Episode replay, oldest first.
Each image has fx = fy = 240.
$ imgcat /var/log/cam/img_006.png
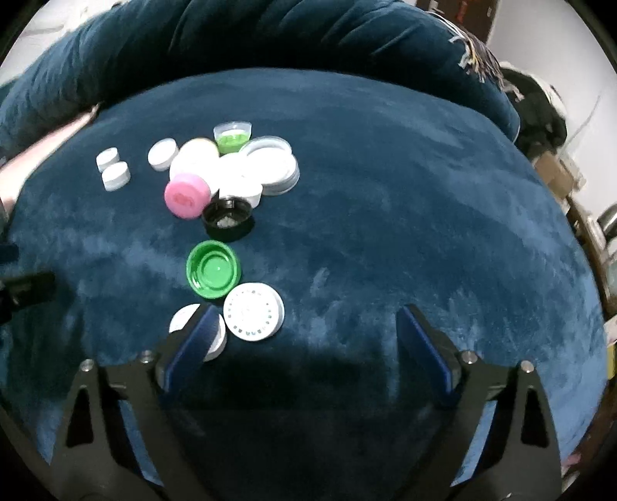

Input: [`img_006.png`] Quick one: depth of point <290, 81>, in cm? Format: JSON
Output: {"estimate_cm": 36.7}
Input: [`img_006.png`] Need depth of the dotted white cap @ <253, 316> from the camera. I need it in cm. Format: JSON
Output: {"estimate_cm": 11.1}
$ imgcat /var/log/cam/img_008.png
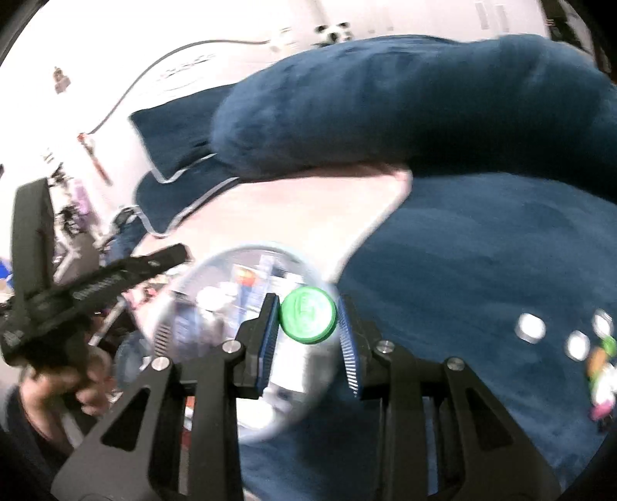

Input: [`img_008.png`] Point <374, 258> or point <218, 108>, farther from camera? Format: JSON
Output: {"estimate": "point <218, 108>"}
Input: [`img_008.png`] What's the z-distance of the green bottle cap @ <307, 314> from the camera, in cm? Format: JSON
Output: {"estimate_cm": 11.5}
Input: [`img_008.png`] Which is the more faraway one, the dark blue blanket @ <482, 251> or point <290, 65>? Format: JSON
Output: {"estimate": "point <290, 65>"}
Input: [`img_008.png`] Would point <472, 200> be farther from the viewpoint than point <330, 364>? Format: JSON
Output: {"estimate": true}
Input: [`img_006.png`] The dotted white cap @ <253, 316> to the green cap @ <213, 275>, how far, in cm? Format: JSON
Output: {"estimate_cm": 3.4}
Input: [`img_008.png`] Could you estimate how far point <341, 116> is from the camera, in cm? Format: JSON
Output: {"estimate_cm": 41.8}
